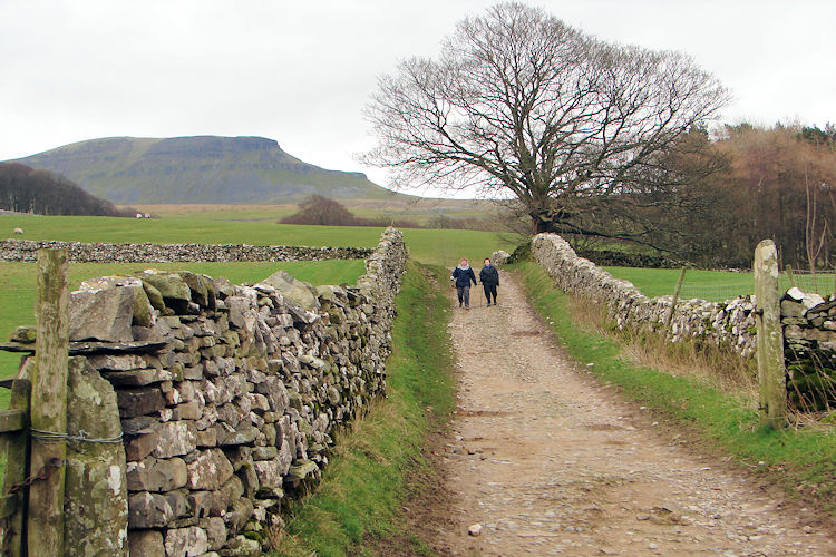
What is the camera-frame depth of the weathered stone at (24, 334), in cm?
394.1
